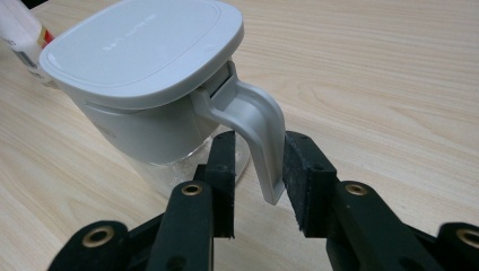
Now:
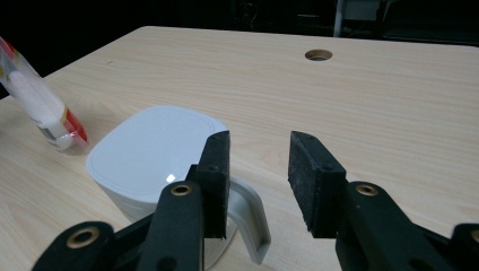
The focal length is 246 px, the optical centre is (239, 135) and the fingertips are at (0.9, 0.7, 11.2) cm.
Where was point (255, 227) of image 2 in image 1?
[272, 158]
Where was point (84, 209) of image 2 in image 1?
[73, 145]
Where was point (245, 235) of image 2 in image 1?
[260, 166]
